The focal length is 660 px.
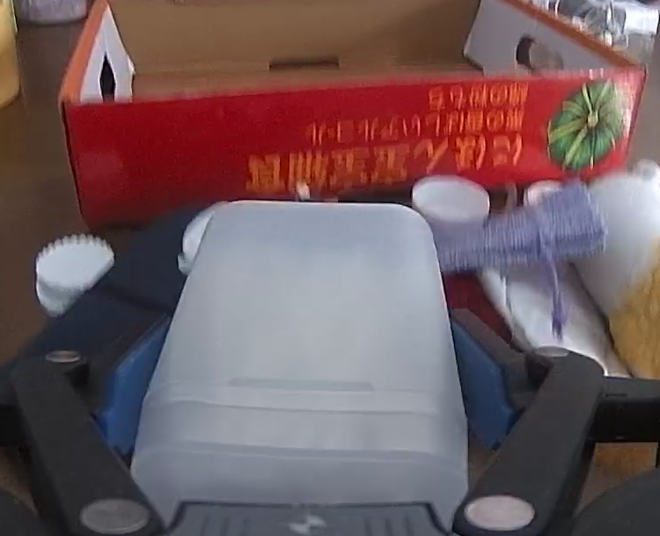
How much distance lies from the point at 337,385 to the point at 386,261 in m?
0.038

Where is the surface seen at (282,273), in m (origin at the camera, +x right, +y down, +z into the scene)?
(-0.010, 0.001, 0.140)

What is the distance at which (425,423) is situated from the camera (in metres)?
0.111

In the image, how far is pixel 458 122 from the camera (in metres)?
0.337

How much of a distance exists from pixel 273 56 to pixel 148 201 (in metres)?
0.247

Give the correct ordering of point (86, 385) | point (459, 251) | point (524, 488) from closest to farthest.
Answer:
point (524, 488) → point (86, 385) → point (459, 251)

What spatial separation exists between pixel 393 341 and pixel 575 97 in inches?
10.88

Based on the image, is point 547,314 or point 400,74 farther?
point 400,74

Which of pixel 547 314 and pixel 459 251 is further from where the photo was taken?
pixel 459 251

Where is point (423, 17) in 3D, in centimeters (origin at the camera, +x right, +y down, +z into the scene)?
(8.2, -21.3, 53.0)

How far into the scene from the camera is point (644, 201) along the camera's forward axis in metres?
0.270

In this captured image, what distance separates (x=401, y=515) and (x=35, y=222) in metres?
0.324

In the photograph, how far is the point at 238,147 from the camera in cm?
31.6

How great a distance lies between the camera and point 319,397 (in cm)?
11.5

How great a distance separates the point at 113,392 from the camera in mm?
107

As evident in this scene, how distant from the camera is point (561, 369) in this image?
0.103 m

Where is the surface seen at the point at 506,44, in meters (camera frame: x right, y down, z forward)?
(0.145, -0.178, 0.499)

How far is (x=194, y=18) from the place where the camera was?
19.12 inches

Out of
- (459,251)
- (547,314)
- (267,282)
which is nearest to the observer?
(267,282)

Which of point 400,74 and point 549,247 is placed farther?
point 400,74

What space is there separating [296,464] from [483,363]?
1.53 inches

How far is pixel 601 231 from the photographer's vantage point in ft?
0.787

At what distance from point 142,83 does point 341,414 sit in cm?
44.2
